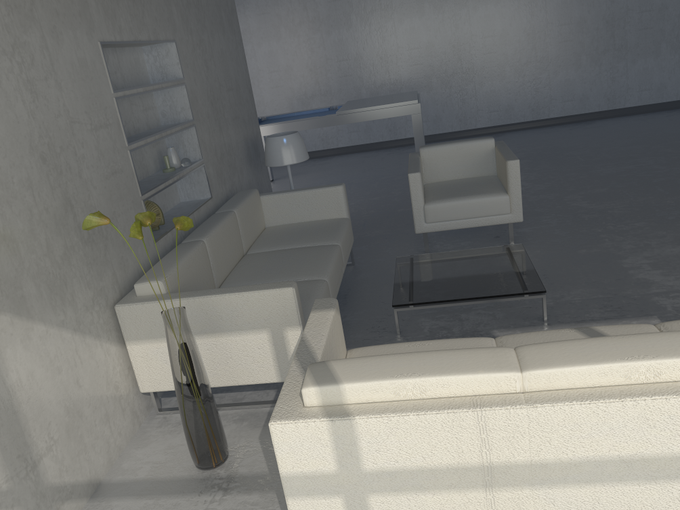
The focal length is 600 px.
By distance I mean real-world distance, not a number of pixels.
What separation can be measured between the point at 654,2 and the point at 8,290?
8.41 metres

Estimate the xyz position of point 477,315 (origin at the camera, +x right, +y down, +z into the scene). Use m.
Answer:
(0.75, 0.33, 3.26)

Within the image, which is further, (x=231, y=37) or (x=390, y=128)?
(x=390, y=128)

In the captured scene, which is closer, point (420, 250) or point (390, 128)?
point (420, 250)

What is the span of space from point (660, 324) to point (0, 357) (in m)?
2.26

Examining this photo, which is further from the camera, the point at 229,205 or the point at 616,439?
the point at 229,205

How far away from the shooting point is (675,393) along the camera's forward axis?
1.41 meters

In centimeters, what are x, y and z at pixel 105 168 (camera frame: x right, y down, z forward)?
(-105, -39, 269)

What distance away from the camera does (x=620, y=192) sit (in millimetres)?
4954

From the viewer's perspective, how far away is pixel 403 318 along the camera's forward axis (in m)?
3.37

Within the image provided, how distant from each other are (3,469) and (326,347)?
3.57 feet

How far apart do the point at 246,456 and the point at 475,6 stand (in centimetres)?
727

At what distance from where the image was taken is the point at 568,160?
20.7 ft

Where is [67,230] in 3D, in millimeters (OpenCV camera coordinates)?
(-1072, -96, 2367)

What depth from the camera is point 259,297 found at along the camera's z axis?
2485 millimetres

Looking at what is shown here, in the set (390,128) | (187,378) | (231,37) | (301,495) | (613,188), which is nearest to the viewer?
(301,495)

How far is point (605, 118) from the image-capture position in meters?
8.26

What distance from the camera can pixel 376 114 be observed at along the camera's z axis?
20.6 ft

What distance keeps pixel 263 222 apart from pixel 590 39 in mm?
5993

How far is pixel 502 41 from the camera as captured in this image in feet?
26.6

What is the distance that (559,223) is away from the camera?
14.7ft

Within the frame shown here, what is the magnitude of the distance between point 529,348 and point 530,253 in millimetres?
2541

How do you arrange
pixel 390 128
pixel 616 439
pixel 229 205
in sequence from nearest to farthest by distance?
pixel 616 439 < pixel 229 205 < pixel 390 128
